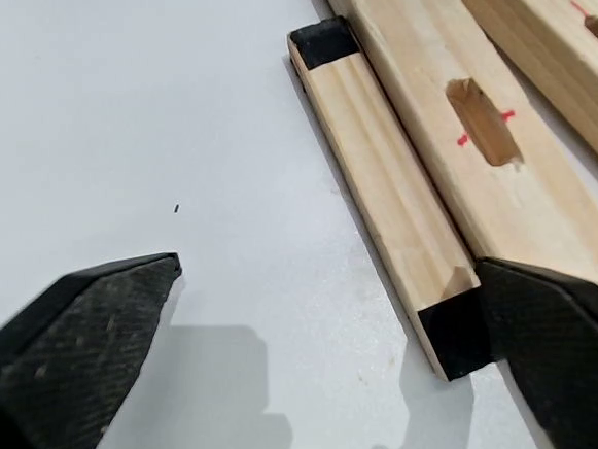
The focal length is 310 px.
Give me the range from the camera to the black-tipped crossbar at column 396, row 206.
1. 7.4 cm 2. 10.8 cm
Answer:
2
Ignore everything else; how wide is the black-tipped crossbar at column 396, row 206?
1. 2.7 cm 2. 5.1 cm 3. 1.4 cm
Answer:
1
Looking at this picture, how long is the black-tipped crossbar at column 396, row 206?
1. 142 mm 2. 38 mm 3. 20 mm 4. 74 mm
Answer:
1
